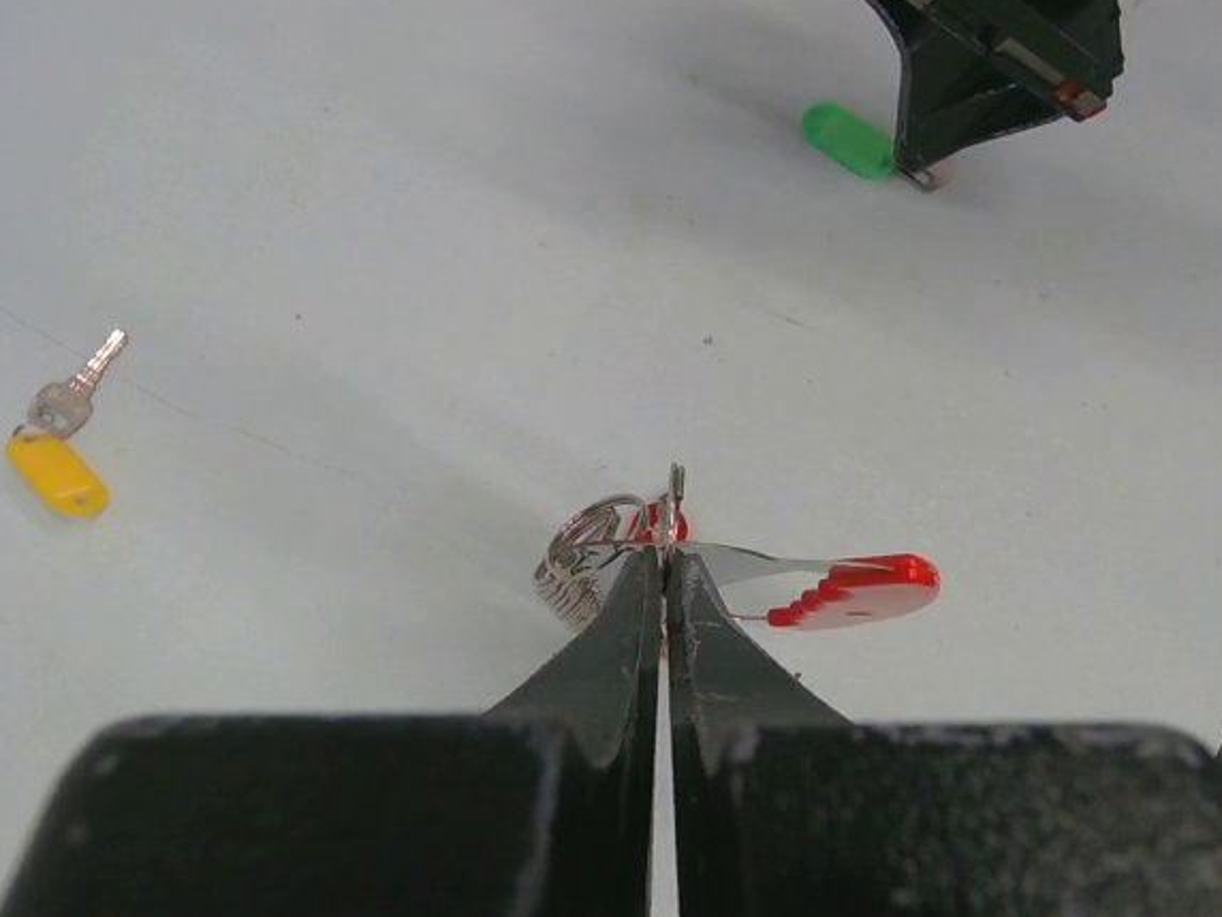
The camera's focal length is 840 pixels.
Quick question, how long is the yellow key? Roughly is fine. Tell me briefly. The estimate for the length of the yellow key is 5 centimeters.
